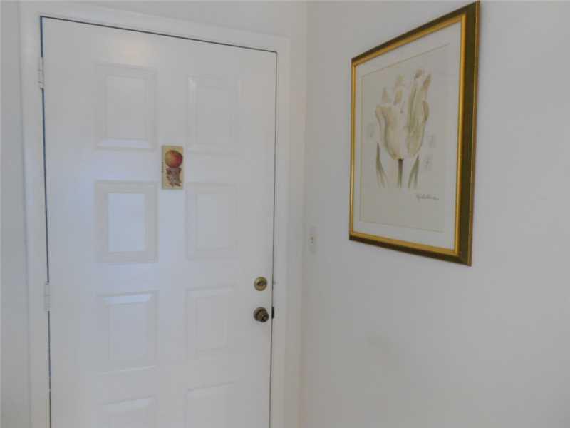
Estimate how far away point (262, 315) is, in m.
1.908
